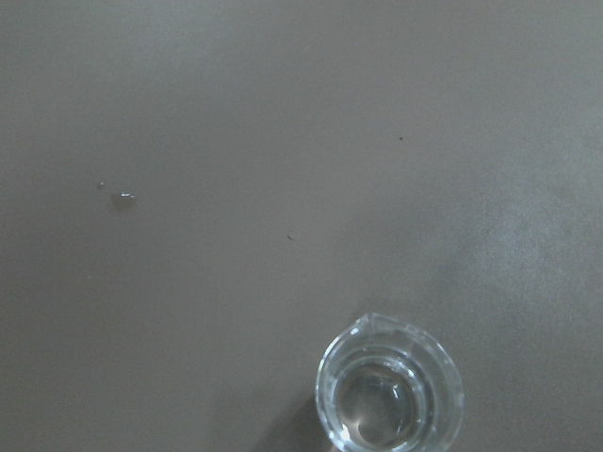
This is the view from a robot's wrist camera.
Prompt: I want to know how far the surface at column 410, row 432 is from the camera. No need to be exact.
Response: The estimated depth of the surface at column 410, row 432 from the camera is 20 cm.

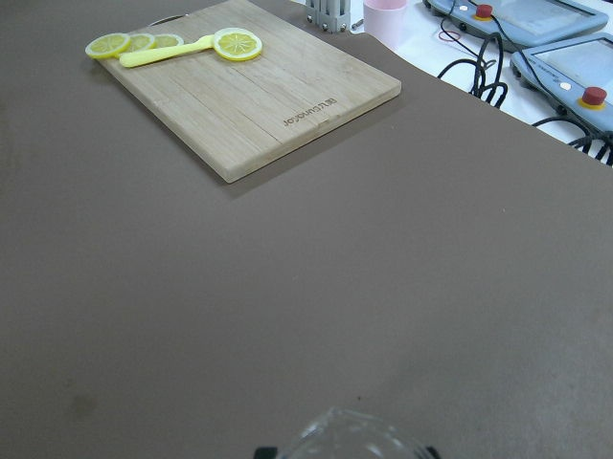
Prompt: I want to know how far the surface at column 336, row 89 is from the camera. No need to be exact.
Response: The estimated depth of the surface at column 336, row 89 from the camera is 50 cm.

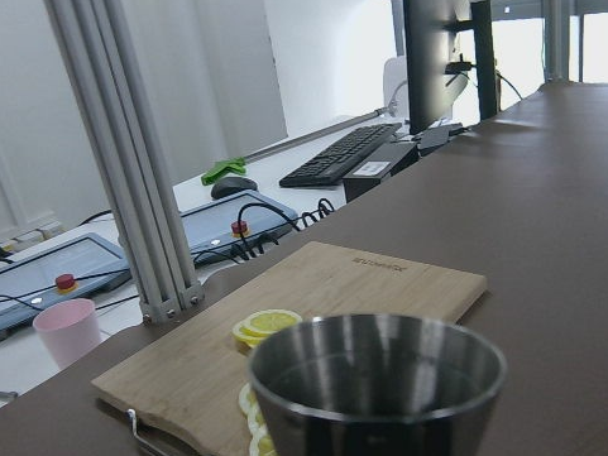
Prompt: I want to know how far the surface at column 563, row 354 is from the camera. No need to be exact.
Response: The estimated depth of the surface at column 563, row 354 from the camera is 50 cm.

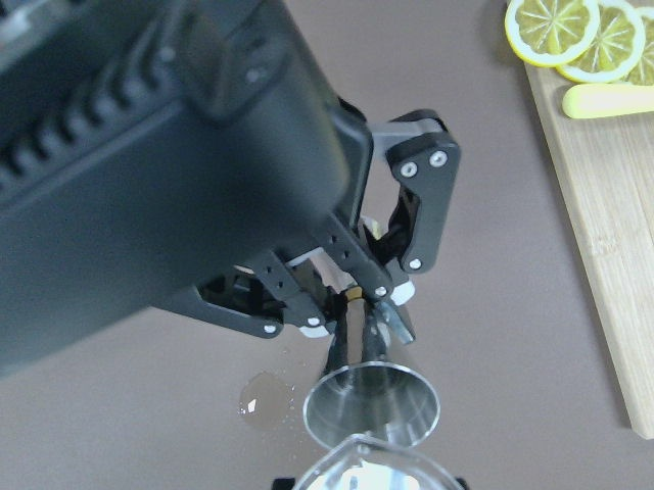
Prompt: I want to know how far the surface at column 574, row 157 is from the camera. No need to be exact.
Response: The estimated depth of the surface at column 574, row 157 from the camera is 32 cm.

